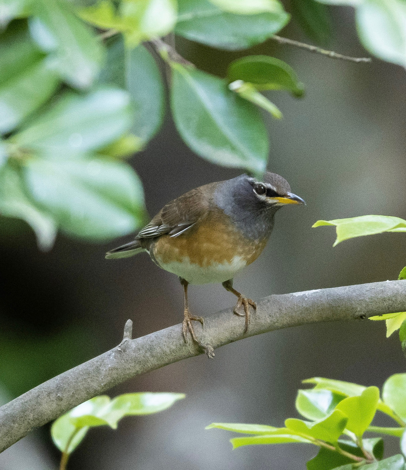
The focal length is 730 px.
gripper opening for the bright green leaf located at (88, 195) ... 5 cm
the bright green leaf located at (88, 195)/the thin twig located at (318, 50) farther from lens ... The thin twig
